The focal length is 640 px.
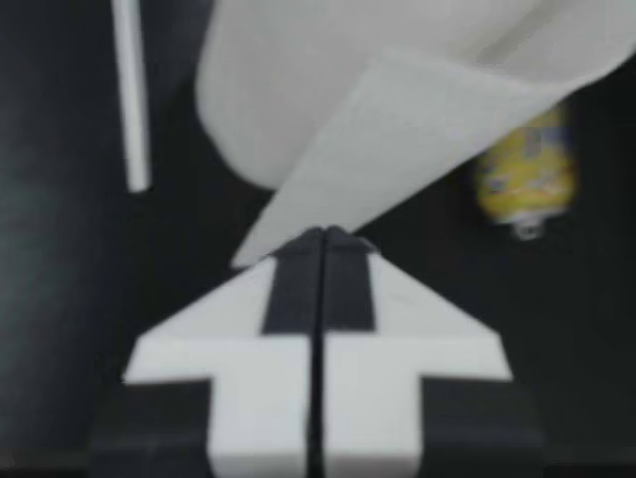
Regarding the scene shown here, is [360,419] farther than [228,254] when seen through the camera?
No

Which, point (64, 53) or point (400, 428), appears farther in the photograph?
point (64, 53)

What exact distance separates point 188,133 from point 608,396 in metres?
0.37

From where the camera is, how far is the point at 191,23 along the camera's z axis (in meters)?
0.44

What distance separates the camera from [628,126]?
53.2cm

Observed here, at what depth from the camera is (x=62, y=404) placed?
365 millimetres

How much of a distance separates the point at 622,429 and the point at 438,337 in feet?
1.62

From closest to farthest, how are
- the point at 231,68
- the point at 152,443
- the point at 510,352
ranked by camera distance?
the point at 152,443, the point at 231,68, the point at 510,352

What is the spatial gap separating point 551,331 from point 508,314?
0.131 feet

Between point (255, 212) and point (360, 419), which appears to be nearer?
point (360, 419)

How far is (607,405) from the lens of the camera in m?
0.49

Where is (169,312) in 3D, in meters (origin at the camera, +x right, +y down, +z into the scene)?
(-0.092, 0.045, 0.393)

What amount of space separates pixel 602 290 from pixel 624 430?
109 millimetres

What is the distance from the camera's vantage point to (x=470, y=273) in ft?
1.54

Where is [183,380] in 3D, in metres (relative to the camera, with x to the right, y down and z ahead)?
(-0.014, 0.015, 0.067)

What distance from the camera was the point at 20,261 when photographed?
37.5 cm

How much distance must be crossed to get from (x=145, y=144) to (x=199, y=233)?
0.221 feet

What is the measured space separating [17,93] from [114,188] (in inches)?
3.29

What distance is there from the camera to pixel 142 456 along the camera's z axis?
6.0 cm

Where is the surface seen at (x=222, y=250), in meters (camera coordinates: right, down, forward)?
(-0.062, 0.007, 0.410)

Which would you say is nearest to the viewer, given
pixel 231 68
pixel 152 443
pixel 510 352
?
pixel 152 443

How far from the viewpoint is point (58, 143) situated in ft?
1.30

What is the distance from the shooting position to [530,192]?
1.409ft
